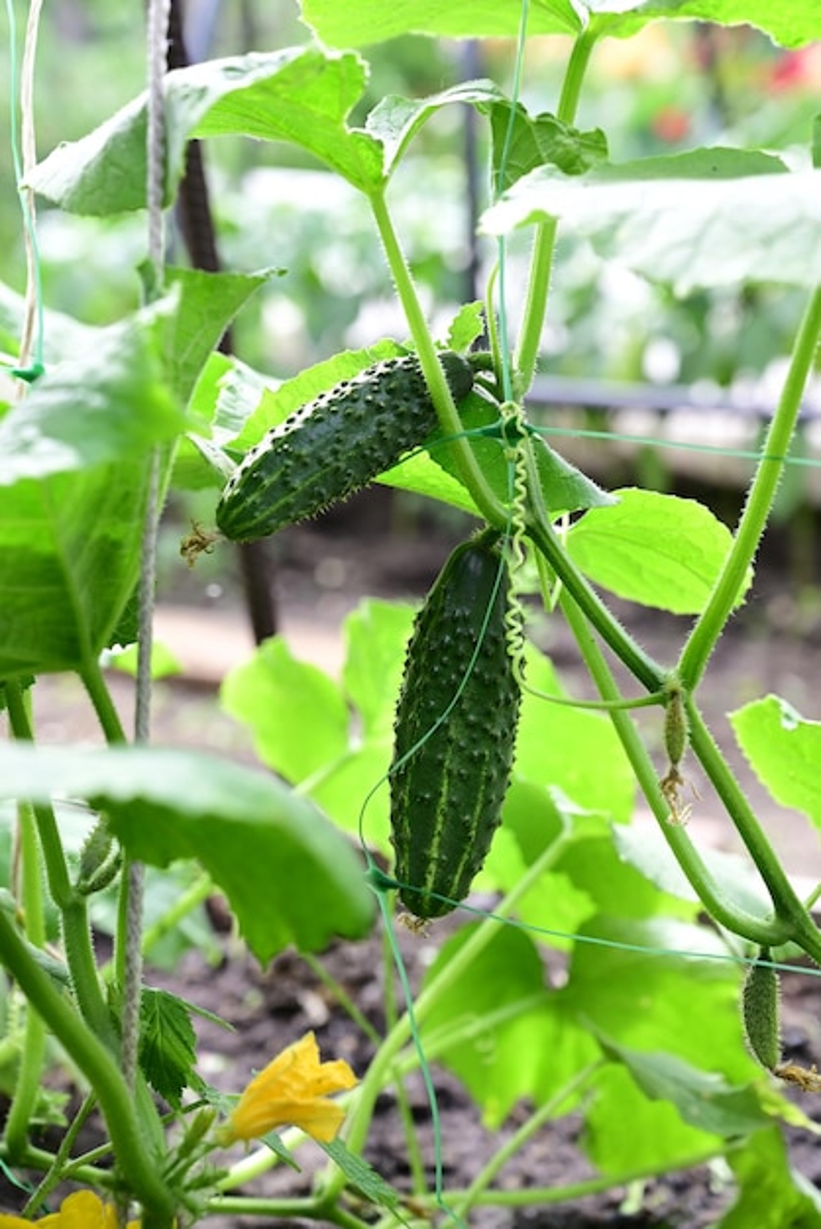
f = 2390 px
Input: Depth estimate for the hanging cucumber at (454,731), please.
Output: 67.2 cm
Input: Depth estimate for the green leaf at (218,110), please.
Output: 65.8 cm
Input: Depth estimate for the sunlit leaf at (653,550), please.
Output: 76.3 cm
